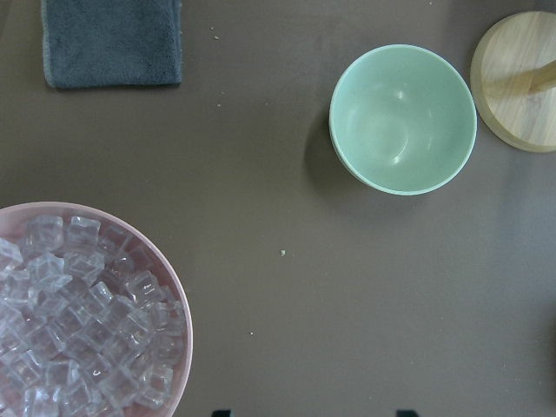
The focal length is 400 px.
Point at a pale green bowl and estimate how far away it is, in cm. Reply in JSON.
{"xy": [404, 116], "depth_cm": 39.8}
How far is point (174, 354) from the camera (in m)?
0.299
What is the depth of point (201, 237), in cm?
38.5
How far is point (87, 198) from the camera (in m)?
0.377
